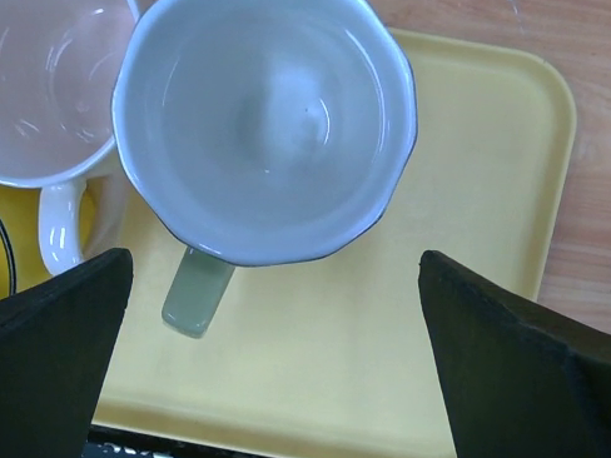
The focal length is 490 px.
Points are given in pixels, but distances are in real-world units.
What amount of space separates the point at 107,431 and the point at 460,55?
27.2 centimetres

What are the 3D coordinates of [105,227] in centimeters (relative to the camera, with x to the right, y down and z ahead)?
(-8.6, -0.1, 20.7)

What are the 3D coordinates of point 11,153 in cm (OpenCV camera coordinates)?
(-10.7, -2.8, 17.2)

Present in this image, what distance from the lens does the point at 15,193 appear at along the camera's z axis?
171mm

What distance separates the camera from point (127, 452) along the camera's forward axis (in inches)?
10.77

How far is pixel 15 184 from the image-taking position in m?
0.157

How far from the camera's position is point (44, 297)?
0.338 feet

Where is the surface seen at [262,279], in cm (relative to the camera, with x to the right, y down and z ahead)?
(-2.2, 2.6, 25.4)

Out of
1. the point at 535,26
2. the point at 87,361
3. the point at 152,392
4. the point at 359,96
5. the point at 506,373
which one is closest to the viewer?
the point at 506,373

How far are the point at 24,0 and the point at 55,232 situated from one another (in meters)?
0.094

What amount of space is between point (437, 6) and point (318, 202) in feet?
0.472

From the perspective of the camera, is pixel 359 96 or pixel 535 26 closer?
pixel 359 96

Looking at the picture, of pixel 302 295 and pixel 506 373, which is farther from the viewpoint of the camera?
pixel 302 295

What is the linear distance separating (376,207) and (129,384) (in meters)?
0.194

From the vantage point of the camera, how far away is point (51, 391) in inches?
4.05

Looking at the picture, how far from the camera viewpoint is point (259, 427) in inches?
10.47

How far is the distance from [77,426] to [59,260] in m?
0.075

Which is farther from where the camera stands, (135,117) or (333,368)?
(333,368)

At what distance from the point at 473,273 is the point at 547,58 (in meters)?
0.165

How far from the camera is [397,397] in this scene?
0.263m

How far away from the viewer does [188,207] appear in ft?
0.457

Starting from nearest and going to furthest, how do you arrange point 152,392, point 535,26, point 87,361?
point 87,361
point 535,26
point 152,392

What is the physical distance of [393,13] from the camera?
0.233 metres
